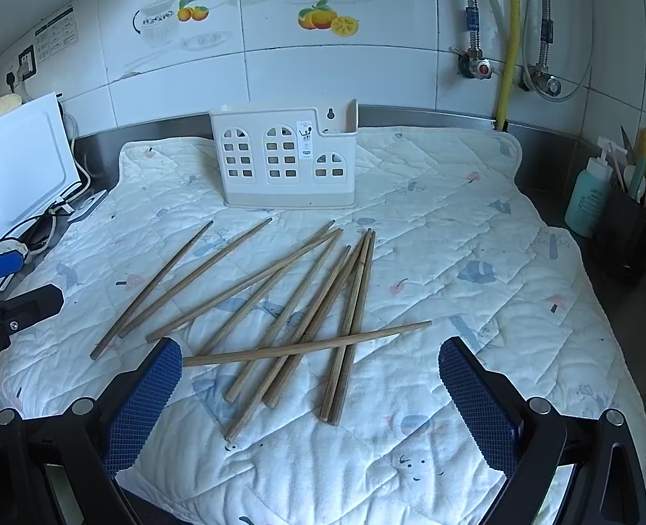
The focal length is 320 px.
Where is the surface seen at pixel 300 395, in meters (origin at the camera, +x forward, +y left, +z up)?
(0.220, 0.016, -0.098)

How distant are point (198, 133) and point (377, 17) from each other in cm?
38.4

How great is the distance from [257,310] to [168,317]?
3.56 inches

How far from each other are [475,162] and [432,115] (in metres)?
0.112

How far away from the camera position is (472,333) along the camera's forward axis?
0.254 meters

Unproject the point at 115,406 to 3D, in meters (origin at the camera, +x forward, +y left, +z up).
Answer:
(0.064, 0.054, -0.039)

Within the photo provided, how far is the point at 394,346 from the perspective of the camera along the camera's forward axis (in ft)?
0.823

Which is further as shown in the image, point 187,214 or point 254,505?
point 187,214

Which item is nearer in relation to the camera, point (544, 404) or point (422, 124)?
point (544, 404)

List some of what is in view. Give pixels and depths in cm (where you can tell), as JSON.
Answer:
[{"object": "white quilted mat", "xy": [463, 262], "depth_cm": 33.1}, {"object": "teal bottle", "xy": [589, 200]}, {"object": "cream utensil holder", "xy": [291, 159], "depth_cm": 39.1}, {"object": "white appliance", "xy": [10, 169]}, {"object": "black utensil pot", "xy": [633, 231]}]

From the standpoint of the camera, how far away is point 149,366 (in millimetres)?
85

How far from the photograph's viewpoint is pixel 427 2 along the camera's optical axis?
0.361 metres

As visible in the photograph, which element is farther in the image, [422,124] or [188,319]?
[422,124]

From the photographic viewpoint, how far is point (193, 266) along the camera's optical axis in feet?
1.113

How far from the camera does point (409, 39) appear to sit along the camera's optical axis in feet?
1.342

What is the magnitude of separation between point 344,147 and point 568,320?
0.333 m

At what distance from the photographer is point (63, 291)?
0.988 ft

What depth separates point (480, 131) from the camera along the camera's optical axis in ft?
1.496
